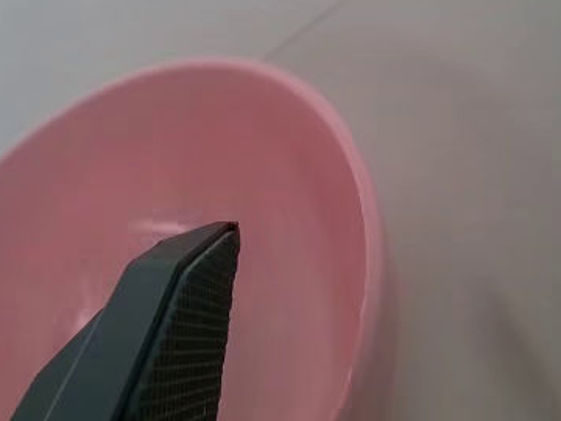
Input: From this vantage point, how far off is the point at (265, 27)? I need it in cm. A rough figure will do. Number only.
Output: 27
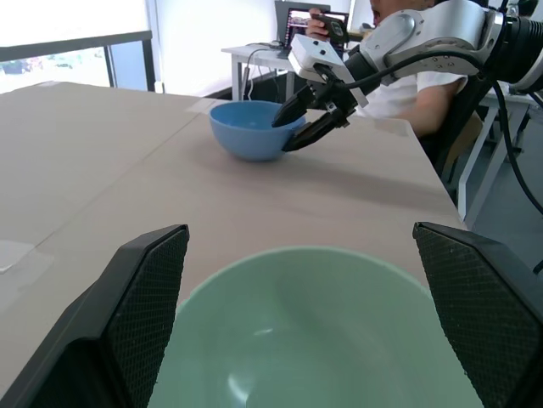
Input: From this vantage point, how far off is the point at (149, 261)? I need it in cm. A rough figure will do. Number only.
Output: 7
